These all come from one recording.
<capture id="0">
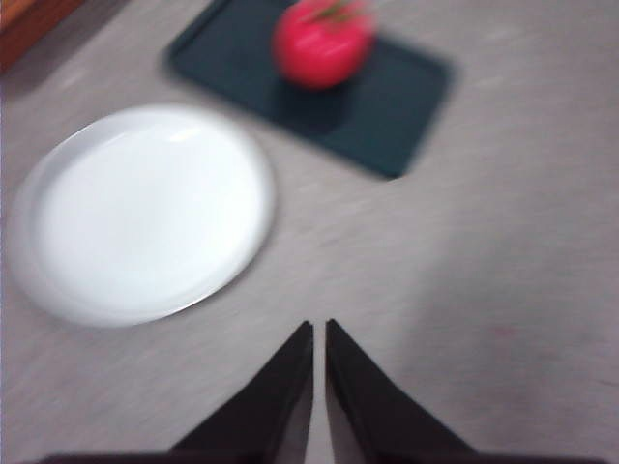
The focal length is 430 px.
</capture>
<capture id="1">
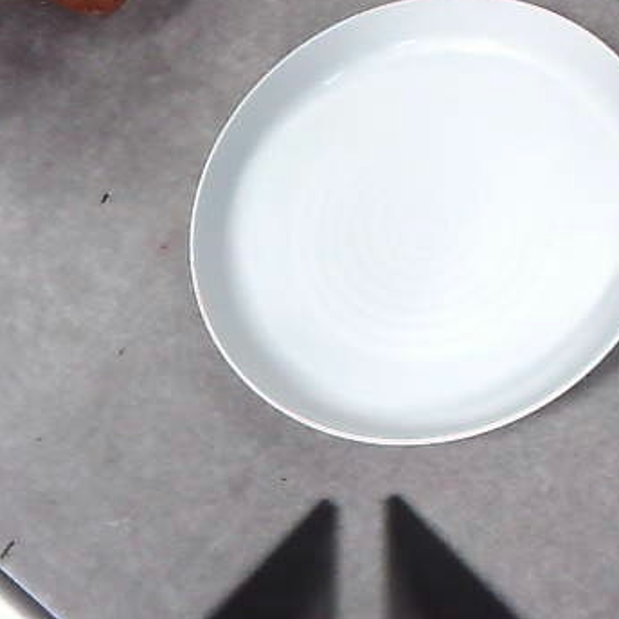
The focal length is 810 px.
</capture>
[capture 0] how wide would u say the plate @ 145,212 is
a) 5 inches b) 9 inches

b

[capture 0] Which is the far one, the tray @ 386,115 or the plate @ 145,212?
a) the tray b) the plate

a

